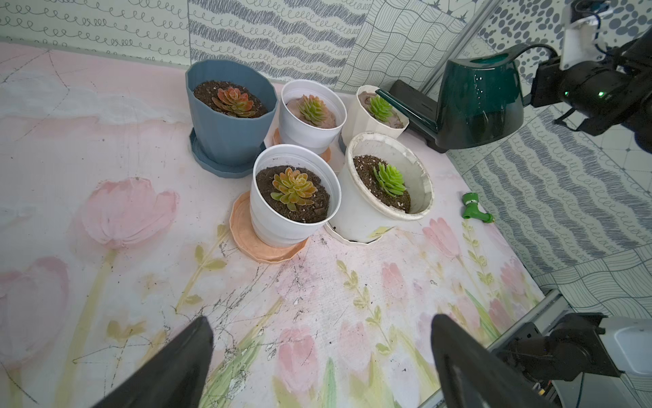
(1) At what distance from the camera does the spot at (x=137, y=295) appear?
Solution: 28.4 cm
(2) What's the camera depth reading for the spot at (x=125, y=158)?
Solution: 36.4 cm
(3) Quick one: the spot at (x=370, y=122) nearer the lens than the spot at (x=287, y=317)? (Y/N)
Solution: N
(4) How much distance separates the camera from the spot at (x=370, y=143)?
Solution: 42.2 cm
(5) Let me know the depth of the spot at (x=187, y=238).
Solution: 34.0 cm
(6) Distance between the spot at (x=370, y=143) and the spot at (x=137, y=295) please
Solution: 40.5 cm
